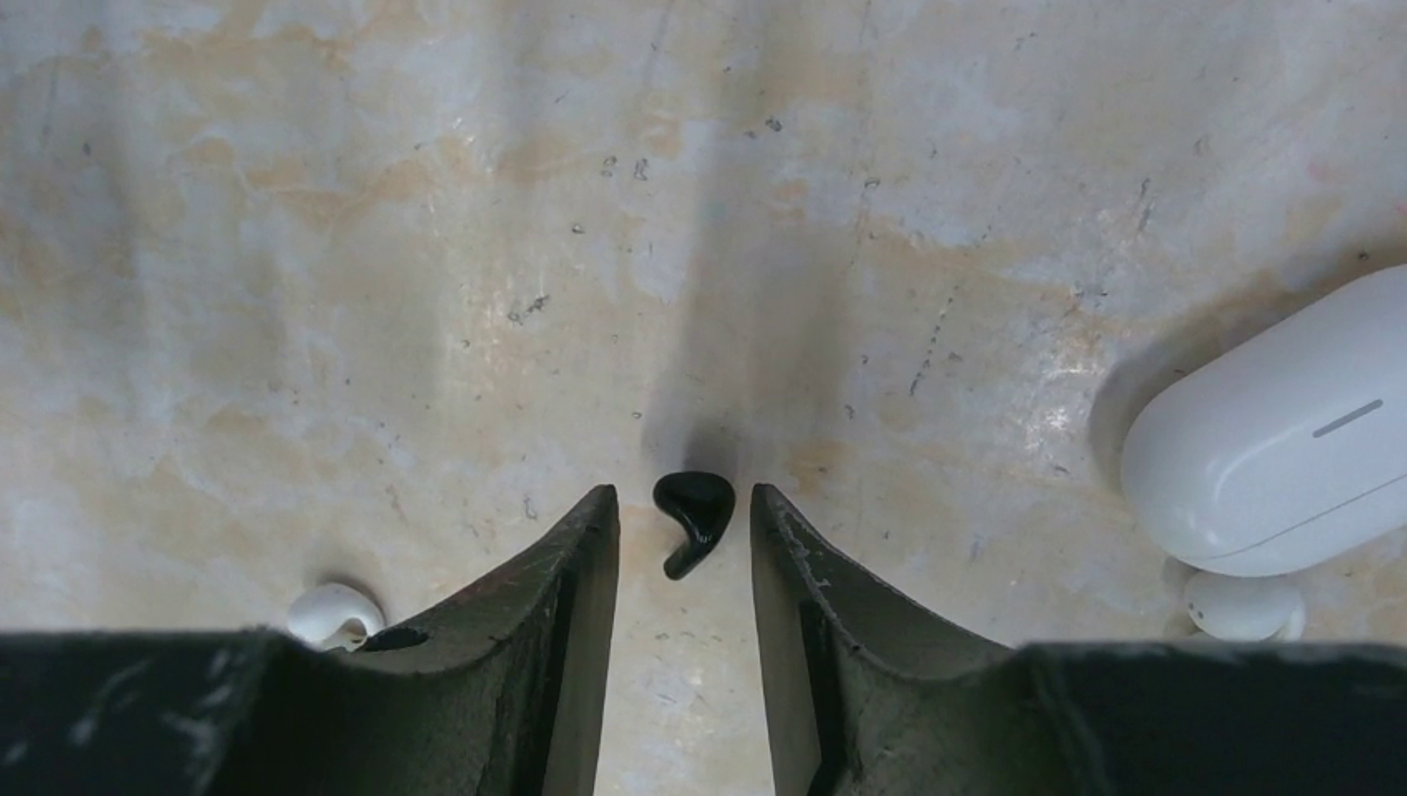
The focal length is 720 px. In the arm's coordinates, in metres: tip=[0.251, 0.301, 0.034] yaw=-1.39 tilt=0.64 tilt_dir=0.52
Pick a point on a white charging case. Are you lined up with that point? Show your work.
White charging case: pixel (1268, 443)
Where the gripper would land if lowered vertically: (702, 474)
Gap right in the picture ≈ 0.102 m
Gap up in the picture ≈ 0.023 m
Picture right, in the arm's axes = (cos(yaw), sin(yaw)) = (cos(-1.39), sin(-1.39)) = (0.180, -0.984)
Picture up, in the arm's axes = (-sin(yaw), cos(yaw)) = (0.984, 0.180)
Move = gap right × picture right + gap up × picture up = 0.102 × (0.180, -0.984) + 0.023 × (0.984, 0.180) = (0.041, -0.096) m
Goal = tip + move = (0.251, 0.301) + (0.041, -0.096) = (0.292, 0.205) m
Length of the move = √(0.041² + (-0.096)²) = 0.104 m
Lined up (within 0.02 m)? 0.104 ≥ 0.02, so no
